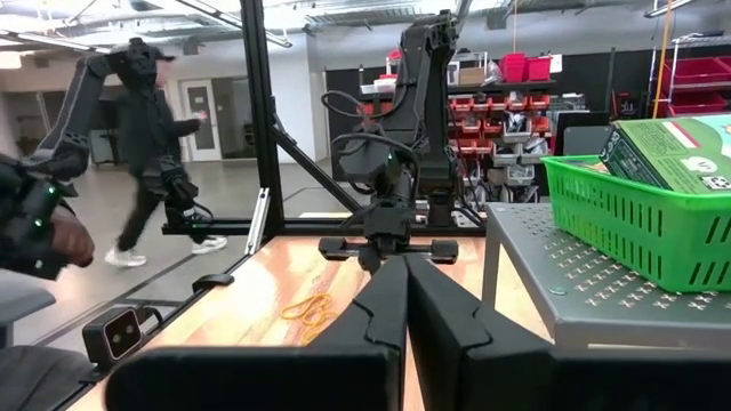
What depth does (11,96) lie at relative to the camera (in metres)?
4.474

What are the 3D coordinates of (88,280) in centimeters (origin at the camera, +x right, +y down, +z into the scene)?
(-195.8, 50.8, 256.4)

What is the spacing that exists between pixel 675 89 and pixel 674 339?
455.8 centimetres

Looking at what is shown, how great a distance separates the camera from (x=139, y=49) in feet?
2.342

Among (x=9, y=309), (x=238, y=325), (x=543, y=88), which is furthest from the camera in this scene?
(x=543, y=88)

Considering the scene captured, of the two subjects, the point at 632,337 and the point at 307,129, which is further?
the point at 307,129

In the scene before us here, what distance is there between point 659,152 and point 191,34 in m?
5.082

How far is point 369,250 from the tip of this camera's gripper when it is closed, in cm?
37.4

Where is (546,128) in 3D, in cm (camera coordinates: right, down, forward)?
(103.0, -45.8, 211.5)

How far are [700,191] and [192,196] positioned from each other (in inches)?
34.36

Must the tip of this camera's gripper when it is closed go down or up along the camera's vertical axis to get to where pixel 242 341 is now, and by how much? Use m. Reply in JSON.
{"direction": "down", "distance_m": 0.140}

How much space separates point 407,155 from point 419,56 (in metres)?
0.191

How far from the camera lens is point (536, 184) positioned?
2187mm

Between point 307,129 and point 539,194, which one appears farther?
point 307,129

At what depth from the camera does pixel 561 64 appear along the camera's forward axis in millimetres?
3547

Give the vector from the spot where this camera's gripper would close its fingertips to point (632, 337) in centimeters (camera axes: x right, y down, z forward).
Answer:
(11.4, 4.2, 6.3)

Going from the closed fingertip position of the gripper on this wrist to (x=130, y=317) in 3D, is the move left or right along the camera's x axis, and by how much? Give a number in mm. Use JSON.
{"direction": "left", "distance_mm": 280}

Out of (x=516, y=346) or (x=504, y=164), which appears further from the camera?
(x=504, y=164)

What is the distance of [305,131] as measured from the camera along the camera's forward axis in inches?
179.32

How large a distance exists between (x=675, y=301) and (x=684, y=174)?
0.065 meters

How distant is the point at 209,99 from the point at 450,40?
437.3cm

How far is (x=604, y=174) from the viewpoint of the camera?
8.76 inches

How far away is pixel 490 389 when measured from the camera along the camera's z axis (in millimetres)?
47

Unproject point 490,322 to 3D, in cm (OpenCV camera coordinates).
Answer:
(2.1, 2.0, 6.4)

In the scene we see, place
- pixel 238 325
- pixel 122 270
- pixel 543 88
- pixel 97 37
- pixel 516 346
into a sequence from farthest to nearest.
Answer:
pixel 97 37 > pixel 122 270 > pixel 543 88 > pixel 238 325 > pixel 516 346

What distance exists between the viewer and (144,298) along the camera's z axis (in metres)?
2.282

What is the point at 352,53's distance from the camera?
435.9cm
